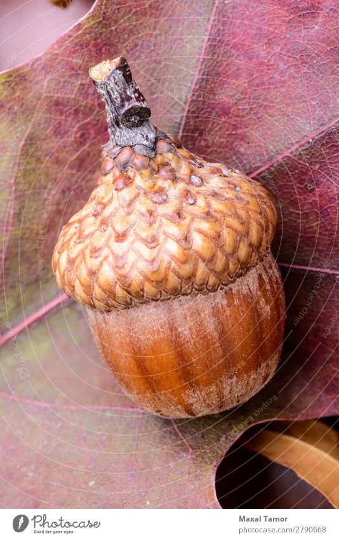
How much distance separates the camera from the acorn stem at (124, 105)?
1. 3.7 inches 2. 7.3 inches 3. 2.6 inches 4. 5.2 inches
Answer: 3. 2.6 inches
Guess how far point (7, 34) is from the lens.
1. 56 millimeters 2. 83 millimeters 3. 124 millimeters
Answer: 2. 83 millimeters
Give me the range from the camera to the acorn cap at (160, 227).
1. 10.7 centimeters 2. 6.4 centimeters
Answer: 2. 6.4 centimeters
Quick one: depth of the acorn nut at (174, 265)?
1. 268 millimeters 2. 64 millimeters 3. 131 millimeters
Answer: 2. 64 millimeters
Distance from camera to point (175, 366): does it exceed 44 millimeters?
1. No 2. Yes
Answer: 2. Yes
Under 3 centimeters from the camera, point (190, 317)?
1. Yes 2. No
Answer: 2. No
